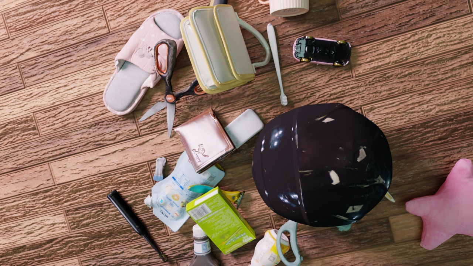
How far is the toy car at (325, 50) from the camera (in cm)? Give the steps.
Opposite edges: (292, 47), (350, 54)
Actual span parallel to the image plane ≈ 12.3 cm
Apparent span = √((350 - 292)² + (54 - 47)²) = 58 px
Focal length ≈ 340 px
Distance from the camera = focal length × actual span / apparent span = 340 × 12.3 / 58 = 72.1 cm
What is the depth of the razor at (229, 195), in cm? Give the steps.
Opposite edges: (189, 186), (239, 205)
Actual span parallel to the image plane ≈ 12.0 cm
Apparent span = √((239 - 189)² + (205 - 186)²) = 53 px
Distance from the camera = focal length × actual span / apparent span = 340 × 12.0 / 53 = 77.0 cm
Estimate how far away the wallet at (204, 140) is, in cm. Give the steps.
Opposite edges: (191, 118), (217, 162)
Actual span parallel to the image plane ≈ 11.2 cm
Apparent span = √((217 - 191)² + (162 - 118)²) = 51 px
Distance from the camera = focal length × actual span / apparent span = 340 × 11.2 / 51 = 74.7 cm
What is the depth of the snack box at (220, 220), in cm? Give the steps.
Opposite edges: (199, 196), (240, 247)
Actual span parallel to the image plane ≈ 14.5 cm
Apparent span = √((240 - 199)² + (247 - 196)²) = 65 px
Distance from the camera = focal length × actual span / apparent span = 340 × 14.5 / 65 = 75.8 cm
